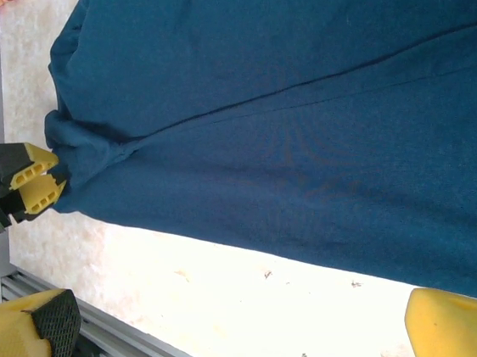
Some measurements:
**How should I move — left/right, up/down — so the gripper aims at the blue cloth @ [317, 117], in metres?**
right 0.054 and up 0.010

**If the hand keeps moving straight where it points, how far until the fingertips are level with the blue cloth, in metres? Digits only.**
0.163

